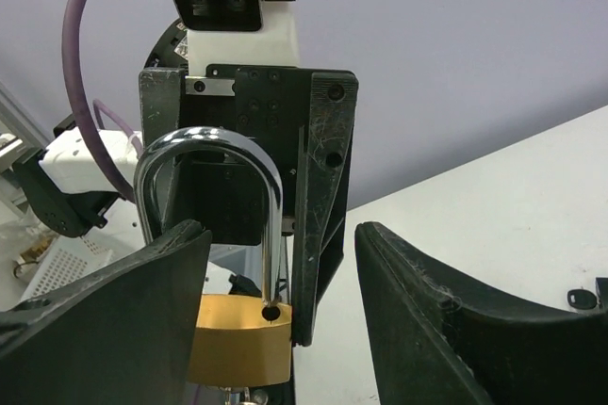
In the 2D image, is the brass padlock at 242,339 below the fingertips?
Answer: yes
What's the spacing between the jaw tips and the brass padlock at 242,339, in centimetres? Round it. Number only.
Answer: 4
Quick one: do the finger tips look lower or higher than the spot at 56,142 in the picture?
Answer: lower
